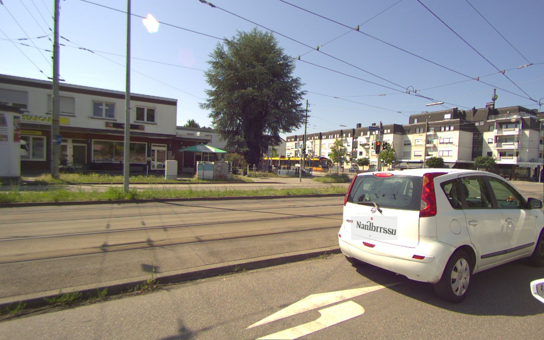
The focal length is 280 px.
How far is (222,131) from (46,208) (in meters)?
28.8

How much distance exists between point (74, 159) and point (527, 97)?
110 feet

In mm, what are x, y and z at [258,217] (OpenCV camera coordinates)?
(-419, 1213, 7698)

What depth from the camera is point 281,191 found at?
12941 mm

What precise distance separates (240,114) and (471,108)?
58554 mm

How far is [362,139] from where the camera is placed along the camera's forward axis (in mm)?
79584

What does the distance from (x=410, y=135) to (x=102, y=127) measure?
67868 mm

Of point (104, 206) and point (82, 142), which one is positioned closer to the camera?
point (104, 206)

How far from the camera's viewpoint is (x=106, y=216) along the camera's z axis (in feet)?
22.8

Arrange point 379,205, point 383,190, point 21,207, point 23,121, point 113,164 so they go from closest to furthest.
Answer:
point 379,205
point 383,190
point 21,207
point 23,121
point 113,164

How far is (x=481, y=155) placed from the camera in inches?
2295

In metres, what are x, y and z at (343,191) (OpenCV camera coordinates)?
(1.10, 0.30, 4.42)

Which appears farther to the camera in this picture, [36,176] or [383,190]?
[36,176]

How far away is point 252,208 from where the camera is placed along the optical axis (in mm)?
9033

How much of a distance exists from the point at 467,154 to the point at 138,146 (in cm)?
6848

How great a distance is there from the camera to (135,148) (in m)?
31.1

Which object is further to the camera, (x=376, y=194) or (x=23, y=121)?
(x=23, y=121)

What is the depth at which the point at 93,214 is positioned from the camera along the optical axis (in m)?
7.22

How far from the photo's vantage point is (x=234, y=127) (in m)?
39.4

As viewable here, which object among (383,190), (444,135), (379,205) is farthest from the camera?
(444,135)

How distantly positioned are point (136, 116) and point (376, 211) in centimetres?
3019

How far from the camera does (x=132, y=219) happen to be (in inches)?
270

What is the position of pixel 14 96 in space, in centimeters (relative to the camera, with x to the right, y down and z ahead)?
(-1940, -545, 2089)
